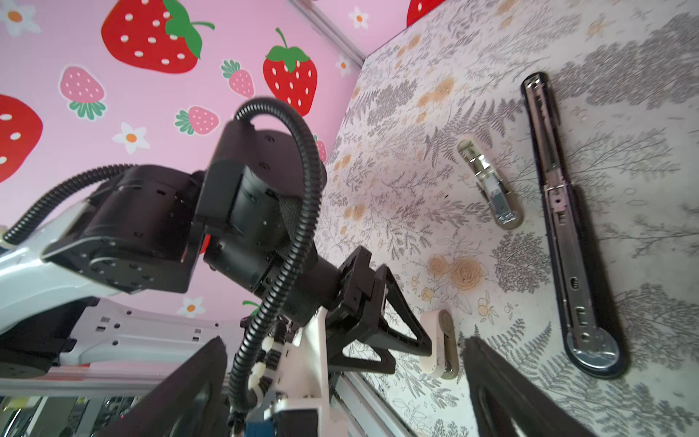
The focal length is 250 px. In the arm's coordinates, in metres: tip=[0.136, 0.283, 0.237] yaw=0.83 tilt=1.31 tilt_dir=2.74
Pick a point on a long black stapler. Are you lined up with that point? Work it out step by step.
Long black stapler: at (567, 227)
Spot straight below the gripper: (551, 388)
Offset right in the image ≈ 0.071 m
Offset up in the image ≈ 0.103 m
Image right, in the arm's axes = (cos(yaw), sin(yaw)) = (cos(0.83), sin(0.83)) = (0.675, 0.738)
Image up, in the arm's axes = (-sin(yaw), cos(yaw)) = (-0.738, 0.675)
Move = offset right × image right + offset up × image up = 0.071 × (0.675, 0.738) + 0.103 × (-0.738, 0.675) = (-0.028, 0.122) m
Goal = tip + move = (0.136, 0.283) + (-0.028, 0.122) = (0.108, 0.405) m
Length of the move = √((-0.028)² + 0.122²) = 0.125 m
Lined up (within 0.02 m)? 0.125 ≥ 0.02, so no
